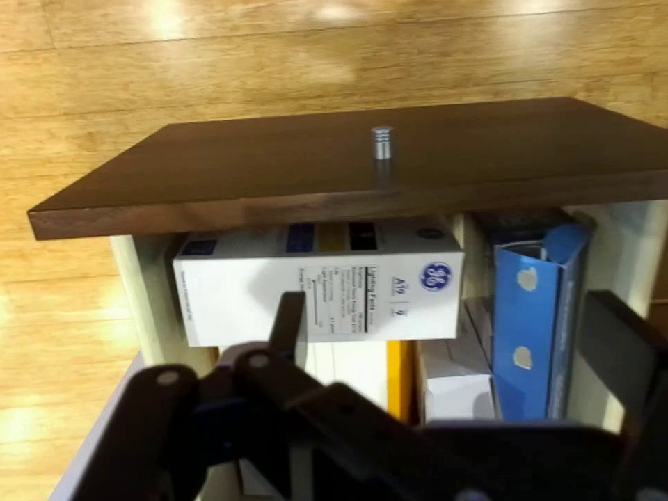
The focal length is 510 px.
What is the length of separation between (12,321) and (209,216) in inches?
55.94

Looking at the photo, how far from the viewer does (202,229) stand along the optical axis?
0.247 meters

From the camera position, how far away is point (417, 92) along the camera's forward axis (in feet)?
3.752

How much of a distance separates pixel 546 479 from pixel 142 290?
0.246 meters

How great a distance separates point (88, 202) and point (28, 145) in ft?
3.706

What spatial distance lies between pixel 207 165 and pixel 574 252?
0.227 meters

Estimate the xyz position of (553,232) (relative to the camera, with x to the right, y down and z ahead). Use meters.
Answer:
(0.139, -0.012, 0.320)

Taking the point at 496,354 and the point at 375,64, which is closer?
the point at 496,354

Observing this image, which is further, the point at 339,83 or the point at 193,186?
the point at 339,83

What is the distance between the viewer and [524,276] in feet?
1.049

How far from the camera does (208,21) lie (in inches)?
42.62

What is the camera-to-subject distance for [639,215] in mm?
277

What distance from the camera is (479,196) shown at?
0.793ft

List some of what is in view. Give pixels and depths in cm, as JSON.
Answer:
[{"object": "blue box", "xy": [527, 334], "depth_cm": 33.5}, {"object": "small white box", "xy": [458, 397], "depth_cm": 37.3}, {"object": "white bulb box", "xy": [322, 298], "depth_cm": 31.5}]

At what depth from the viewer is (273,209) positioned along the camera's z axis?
24.3 centimetres

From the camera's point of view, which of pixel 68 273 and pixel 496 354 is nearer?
pixel 496 354

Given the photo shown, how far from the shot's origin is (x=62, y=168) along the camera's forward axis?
3.988ft

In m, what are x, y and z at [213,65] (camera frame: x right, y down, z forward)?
(-0.262, -0.402, 1.118)
